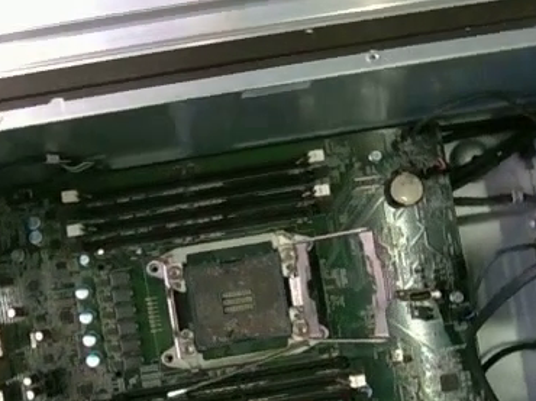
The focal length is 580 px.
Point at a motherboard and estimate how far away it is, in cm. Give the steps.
Location: (284, 275)
Opposite edges: (1, 382), (461, 337)
Apparent span = √((461 − 1)² + (382 − 337)²) = 462 px
Actual span ≈ 28.1 cm
Distance from the camera = focal length × actual span / apparent span = 580 × 28.1 / 462 = 35.3 cm
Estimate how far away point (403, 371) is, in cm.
35.5
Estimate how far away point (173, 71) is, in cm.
20.4
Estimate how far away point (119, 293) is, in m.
0.349
